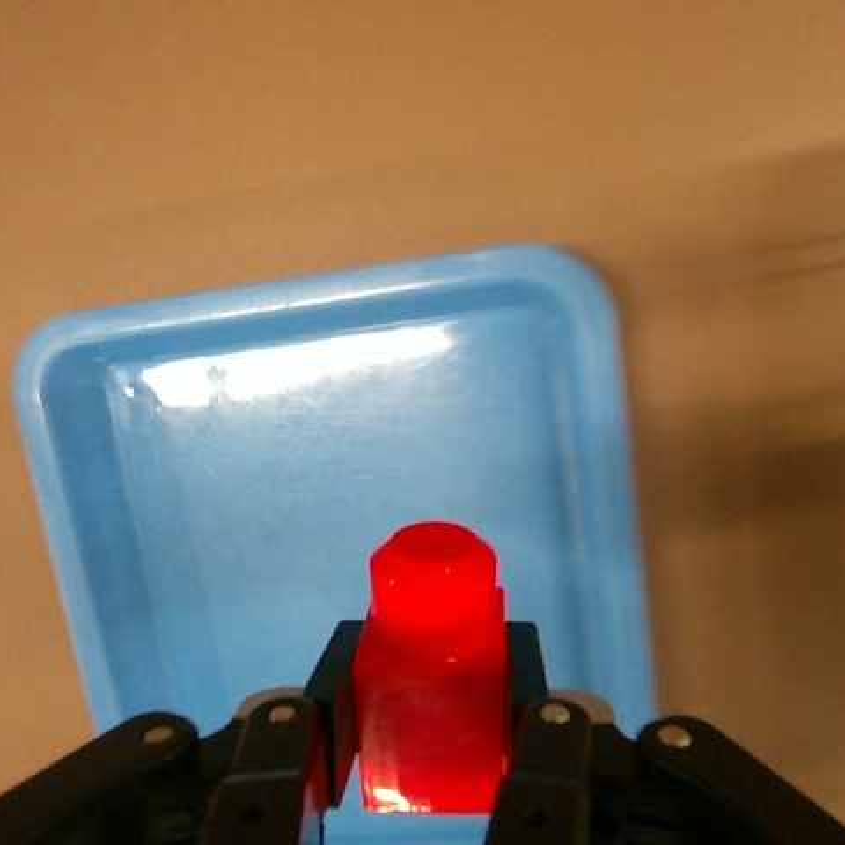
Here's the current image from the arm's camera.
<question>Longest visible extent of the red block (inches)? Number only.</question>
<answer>2.3</answer>
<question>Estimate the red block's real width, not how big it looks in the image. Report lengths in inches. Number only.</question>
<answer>1.2</answer>
